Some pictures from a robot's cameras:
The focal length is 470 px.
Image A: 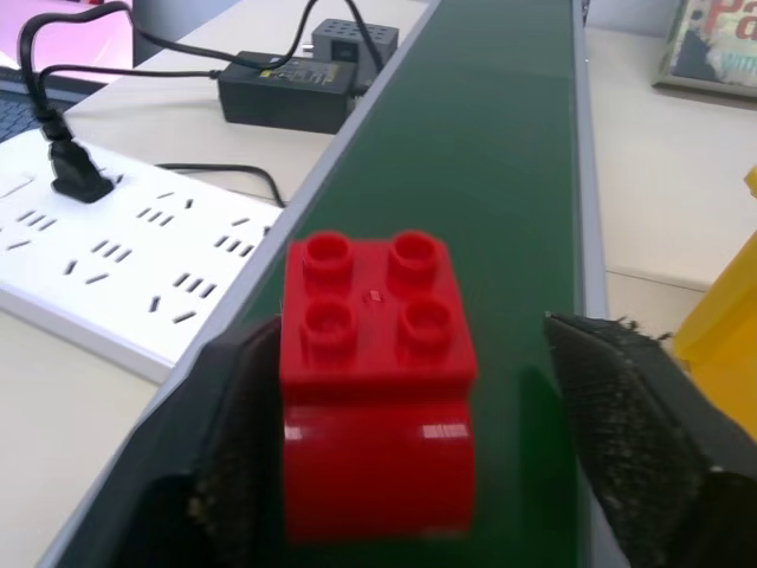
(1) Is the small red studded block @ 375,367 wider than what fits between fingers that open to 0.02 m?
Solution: Yep
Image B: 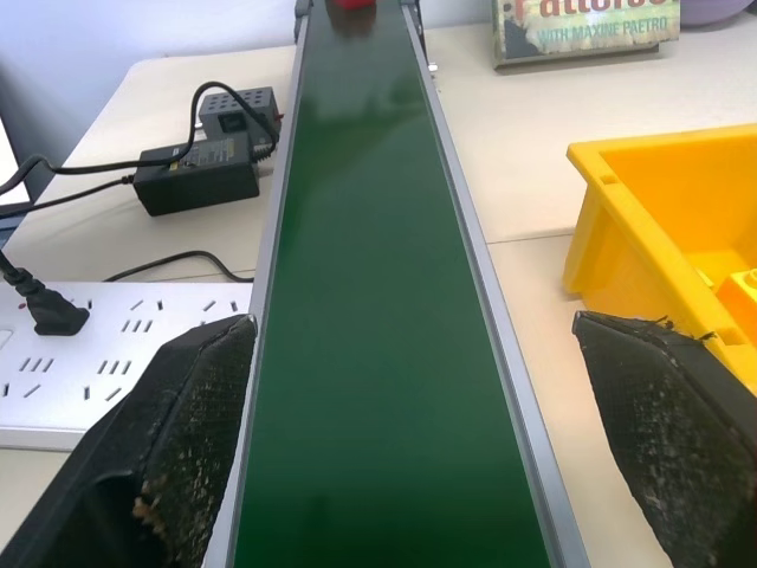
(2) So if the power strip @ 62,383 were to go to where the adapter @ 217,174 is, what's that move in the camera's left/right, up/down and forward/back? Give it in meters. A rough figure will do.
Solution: 0.03 m right; 0.13 m up; 0.12 m forward
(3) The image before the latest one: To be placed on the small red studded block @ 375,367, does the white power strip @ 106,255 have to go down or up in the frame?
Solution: Down
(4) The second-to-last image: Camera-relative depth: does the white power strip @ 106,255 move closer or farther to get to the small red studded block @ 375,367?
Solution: Closer
